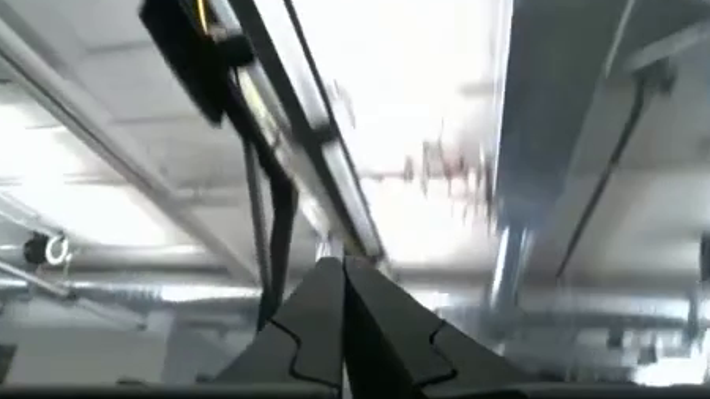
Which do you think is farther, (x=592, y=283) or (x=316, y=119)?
(x=592, y=283)

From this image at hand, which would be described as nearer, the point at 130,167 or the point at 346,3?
the point at 346,3

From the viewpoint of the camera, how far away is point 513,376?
6.3cm

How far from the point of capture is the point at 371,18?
225.3 centimetres

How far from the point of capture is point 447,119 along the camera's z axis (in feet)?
9.381

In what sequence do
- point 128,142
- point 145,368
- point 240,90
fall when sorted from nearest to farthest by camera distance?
point 240,90, point 128,142, point 145,368

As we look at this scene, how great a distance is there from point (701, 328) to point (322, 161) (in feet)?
13.079

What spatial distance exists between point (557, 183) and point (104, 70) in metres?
2.451

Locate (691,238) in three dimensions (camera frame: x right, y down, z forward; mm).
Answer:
(2287, 267, 3753)

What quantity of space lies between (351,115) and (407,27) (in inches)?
28.13

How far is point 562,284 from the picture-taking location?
447.5 centimetres

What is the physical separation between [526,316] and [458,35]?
304.9 cm

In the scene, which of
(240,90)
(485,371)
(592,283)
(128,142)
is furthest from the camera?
(592,283)

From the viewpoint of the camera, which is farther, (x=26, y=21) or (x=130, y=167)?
(x=130, y=167)

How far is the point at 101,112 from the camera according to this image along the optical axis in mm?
2922

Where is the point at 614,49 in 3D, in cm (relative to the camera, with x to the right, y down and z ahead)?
(90.5, -52.8, 188.9)

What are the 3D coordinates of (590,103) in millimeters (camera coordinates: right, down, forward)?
(933, -385, 2141)

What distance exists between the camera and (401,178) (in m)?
3.319

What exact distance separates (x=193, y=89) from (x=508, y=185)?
2.273 m

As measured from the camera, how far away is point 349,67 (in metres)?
2.539

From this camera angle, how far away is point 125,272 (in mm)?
4961

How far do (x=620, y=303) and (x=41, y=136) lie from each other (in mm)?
4575

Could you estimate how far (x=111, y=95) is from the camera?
2.812m
